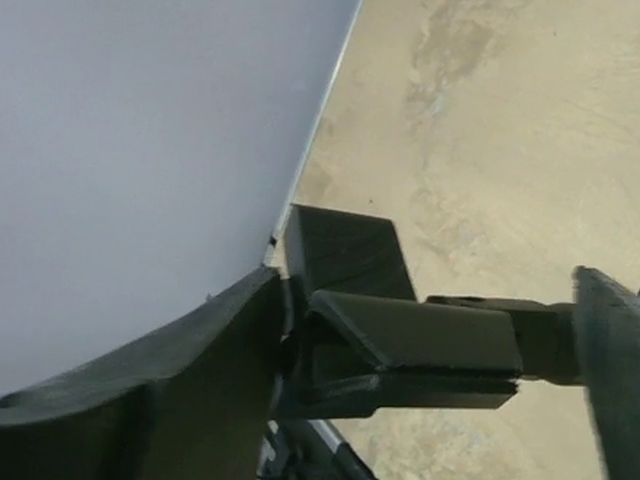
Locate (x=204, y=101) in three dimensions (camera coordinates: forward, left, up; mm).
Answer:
(612, 104, 130)

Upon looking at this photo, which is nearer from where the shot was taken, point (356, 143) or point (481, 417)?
point (481, 417)

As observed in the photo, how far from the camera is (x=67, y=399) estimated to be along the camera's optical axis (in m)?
0.080

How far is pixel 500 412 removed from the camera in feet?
1.195

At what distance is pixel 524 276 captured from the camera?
0.363 m

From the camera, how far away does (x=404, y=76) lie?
497mm

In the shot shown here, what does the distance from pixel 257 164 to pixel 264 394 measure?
0.538 metres

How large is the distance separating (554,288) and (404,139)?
0.613 ft

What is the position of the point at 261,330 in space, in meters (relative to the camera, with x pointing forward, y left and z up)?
(0.129, 0.011, -0.017)

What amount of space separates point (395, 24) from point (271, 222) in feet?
0.844

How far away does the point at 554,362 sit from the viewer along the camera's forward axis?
159mm

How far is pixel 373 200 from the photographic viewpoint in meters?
0.502

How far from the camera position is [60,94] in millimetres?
562

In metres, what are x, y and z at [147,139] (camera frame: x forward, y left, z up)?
(0.606, 0.152, 0.092)

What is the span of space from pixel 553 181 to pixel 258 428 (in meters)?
0.280

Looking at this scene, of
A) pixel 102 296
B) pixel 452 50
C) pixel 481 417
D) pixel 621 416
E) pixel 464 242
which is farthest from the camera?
pixel 102 296

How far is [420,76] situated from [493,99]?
0.284 feet

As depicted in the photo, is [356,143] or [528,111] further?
[356,143]

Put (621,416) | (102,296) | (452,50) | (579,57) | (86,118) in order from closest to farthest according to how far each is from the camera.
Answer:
1. (621,416)
2. (579,57)
3. (452,50)
4. (86,118)
5. (102,296)

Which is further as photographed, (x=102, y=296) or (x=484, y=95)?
(x=102, y=296)

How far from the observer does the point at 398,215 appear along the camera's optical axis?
18.62 inches

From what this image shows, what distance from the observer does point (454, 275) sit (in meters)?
0.414

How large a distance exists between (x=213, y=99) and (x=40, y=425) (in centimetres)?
57.5
